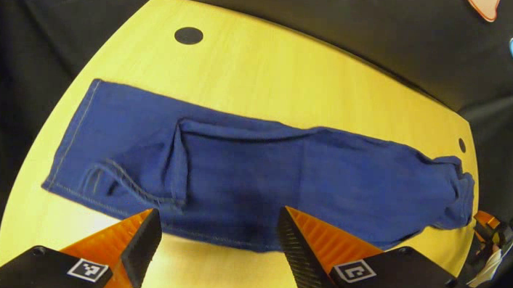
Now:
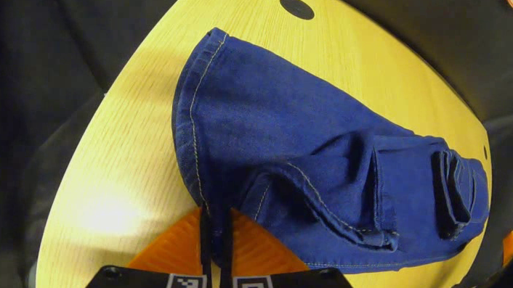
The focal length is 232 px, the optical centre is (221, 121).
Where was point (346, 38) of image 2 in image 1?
[231, 51]
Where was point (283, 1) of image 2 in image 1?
[178, 32]
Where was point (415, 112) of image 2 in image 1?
[305, 105]
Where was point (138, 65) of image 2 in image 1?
[71, 89]
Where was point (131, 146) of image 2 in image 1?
[61, 128]
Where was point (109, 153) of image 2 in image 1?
[51, 131]
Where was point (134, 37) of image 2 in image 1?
hidden
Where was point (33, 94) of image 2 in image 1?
[37, 111]
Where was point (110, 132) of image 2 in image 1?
[54, 122]
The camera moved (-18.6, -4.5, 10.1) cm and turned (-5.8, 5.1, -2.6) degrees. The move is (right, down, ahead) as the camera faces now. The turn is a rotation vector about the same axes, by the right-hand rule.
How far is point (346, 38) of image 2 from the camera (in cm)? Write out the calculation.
In image 1: (231, 51)
Lens distortion: too large to triangulate
Depth by eye ≈ 27.3 cm
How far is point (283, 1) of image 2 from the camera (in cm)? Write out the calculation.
In image 1: (178, 32)
Lens distortion: too large to triangulate
Depth by eye ≈ 26.1 cm
